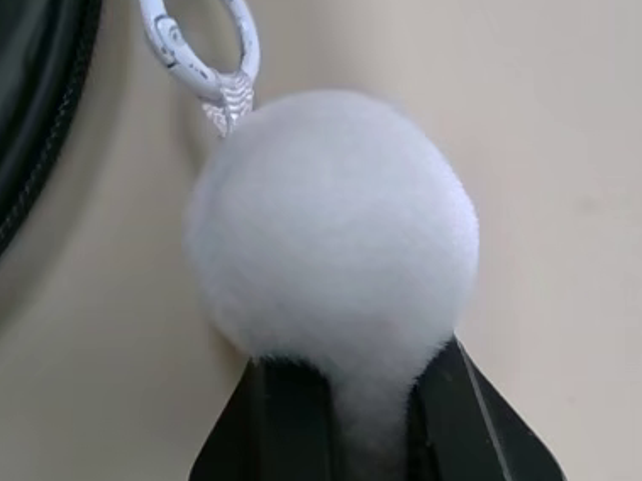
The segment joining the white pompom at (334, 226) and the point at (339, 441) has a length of 2.3 cm.
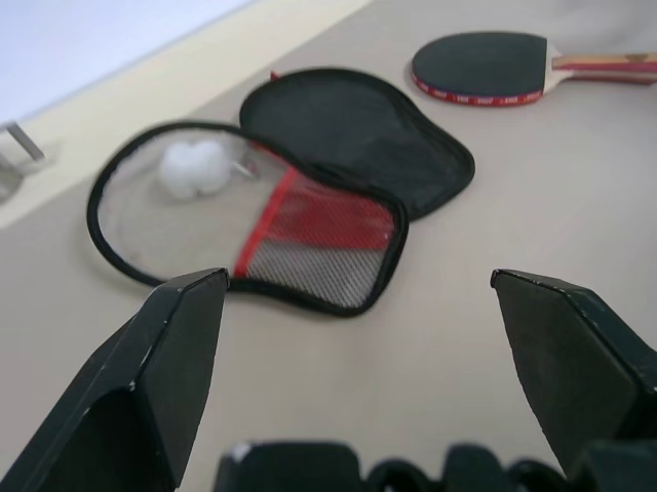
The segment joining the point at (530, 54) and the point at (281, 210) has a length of 32.9 cm.
